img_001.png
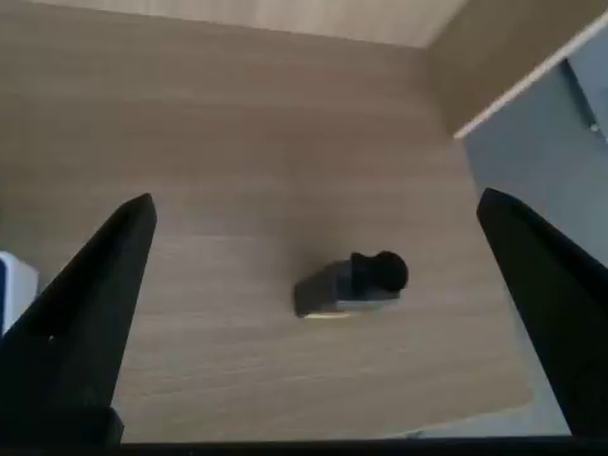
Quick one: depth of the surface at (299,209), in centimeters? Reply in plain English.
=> I'd estimate 45.2 centimetres.
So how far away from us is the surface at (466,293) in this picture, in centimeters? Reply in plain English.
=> 49.3 centimetres.
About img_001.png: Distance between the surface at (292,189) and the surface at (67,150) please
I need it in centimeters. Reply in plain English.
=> approx 22.4 centimetres
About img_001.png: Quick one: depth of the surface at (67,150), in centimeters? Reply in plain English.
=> Roughly 37.2 centimetres from the viewpoint.
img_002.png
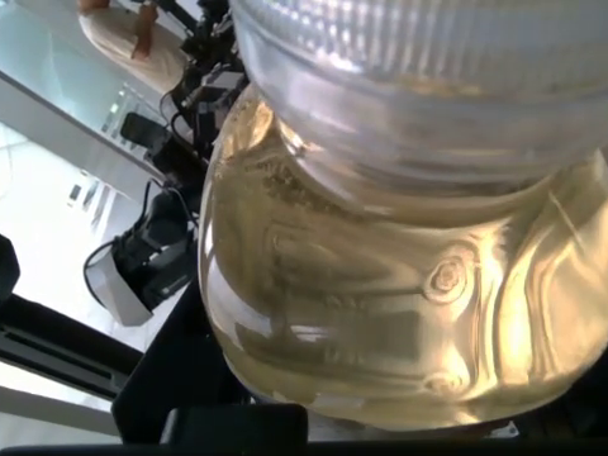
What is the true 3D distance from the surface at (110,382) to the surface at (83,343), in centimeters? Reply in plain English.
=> The distance is about 4.0 centimetres.
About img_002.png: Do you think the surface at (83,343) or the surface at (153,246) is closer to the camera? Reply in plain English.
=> the surface at (83,343)
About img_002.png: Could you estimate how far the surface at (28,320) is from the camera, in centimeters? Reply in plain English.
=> Maybe 30.9 centimetres.
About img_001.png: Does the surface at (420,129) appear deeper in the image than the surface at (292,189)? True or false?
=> True.
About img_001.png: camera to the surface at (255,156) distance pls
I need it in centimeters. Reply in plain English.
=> Roughly 44.5 centimetres.
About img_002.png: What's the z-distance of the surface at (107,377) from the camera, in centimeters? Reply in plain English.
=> Around 34.9 centimetres.
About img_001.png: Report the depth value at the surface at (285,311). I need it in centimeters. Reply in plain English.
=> That's 41.2 centimetres.
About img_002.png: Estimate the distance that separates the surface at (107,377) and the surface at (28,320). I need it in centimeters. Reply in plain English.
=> 7.7 centimetres or so.
